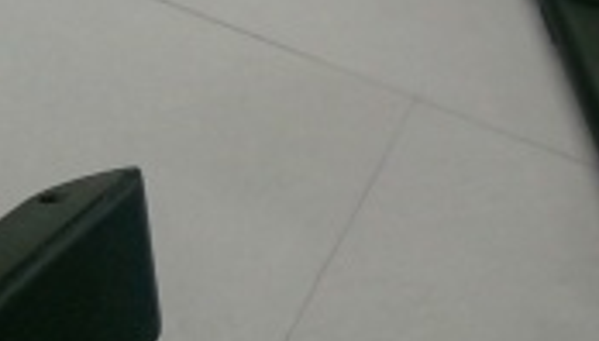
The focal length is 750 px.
(1) Between point <63, 335> and point <531, 98>, how far is it in centimeters?
Solution: 13 centimetres
(2) Who's farther from the camera here, point <43, 18> or point <466, 160>?
Solution: point <43, 18>
(3) I need to know: is point <531, 98> over 30 centimetres from the camera? Yes or no?
Solution: no
